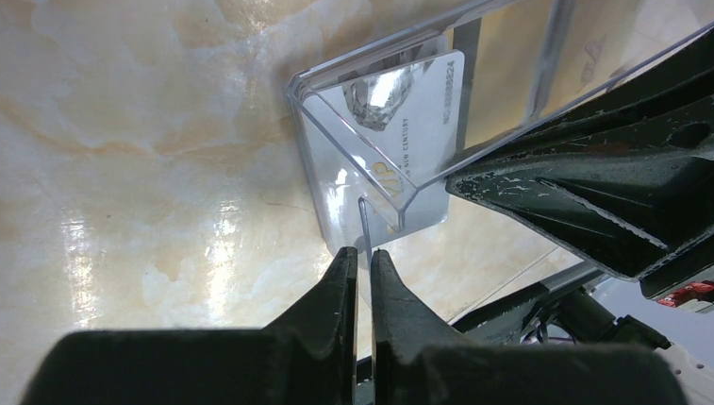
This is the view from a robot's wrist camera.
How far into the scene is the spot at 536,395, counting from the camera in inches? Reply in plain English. Seen from the camera, the spot at 536,395 lies at a depth of 1.2 inches.
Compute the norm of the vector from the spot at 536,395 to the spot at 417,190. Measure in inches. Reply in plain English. The spot at 417,190 lies at a distance from the spot at 536,395 of about 5.6 inches.
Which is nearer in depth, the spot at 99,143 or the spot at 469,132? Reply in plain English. Comparing how far the spot at 99,143 and the spot at 469,132 are from the camera, the nearer is the spot at 99,143.
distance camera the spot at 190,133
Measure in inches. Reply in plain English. The range from the camera to the spot at 190,133 is 4.7 inches.
